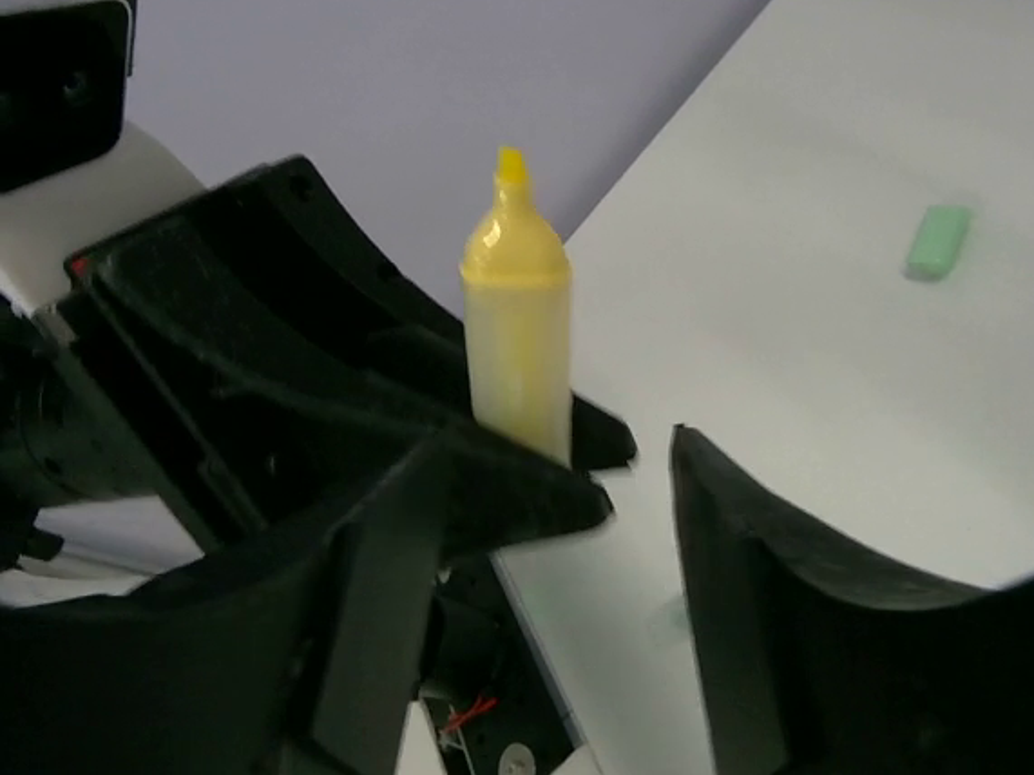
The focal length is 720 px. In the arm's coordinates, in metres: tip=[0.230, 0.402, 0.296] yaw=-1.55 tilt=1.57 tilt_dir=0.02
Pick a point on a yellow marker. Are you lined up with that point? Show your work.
Yellow marker: at (517, 272)
Going straight down, the gripper lands at: (957, 699)
Gap right in the picture ~ 0.011 m (measured parallel to the ground, though from here the point appears left of the landing spot)
Gap up in the picture ~ 0.023 m
Picture right, in the arm's axes = (cos(yaw), sin(yaw)) = (cos(-1.55), sin(-1.55)) = (0.021, -1.000)
Picture up, in the arm's axes = (-sin(yaw), cos(yaw)) = (1.000, 0.021)
Move = gap right * picture right + gap up * picture up = 0.011 * (0.021, -1.000) + 0.023 * (1.000, 0.021) = (0.023, -0.011) m
Goal = tip + move = (0.230, 0.402) + (0.023, -0.011) = (0.253, 0.391) m
Distance to move = sqrt(0.023**2 + (-0.011)**2) = 0.025 m
Lined up (within 0.02 m)? 0.025 >= 0.02, so no
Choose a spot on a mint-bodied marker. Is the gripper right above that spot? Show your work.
Mint-bodied marker: at (935, 248)
Going straight down, the gripper lands at: (957, 699)
Gap right in the picture ~ 0.068 m (measured parallel to the ground, though from here the point appears left of the landing spot)
Gap up in the picture ~ 0.226 m
Picture right, in the arm's axes = (cos(yaw), sin(yaw)) = (cos(-1.55), sin(-1.55)) = (0.021, -1.000)
Picture up, in the arm's axes = (-sin(yaw), cos(yaw)) = (1.000, 0.021)
Move = gap right * picture right + gap up * picture up = 0.068 * (0.021, -1.000) + 0.226 * (1.000, 0.021) = (0.227, -0.063) m
Goal = tip + move = (0.230, 0.402) + (0.227, -0.063) = (0.457, 0.339) m
Distance to move = sqrt(0.227**2 + (-0.063)**2) = 0.236 m
Lined up (within 0.02 m)? 0.236 >= 0.02, so no
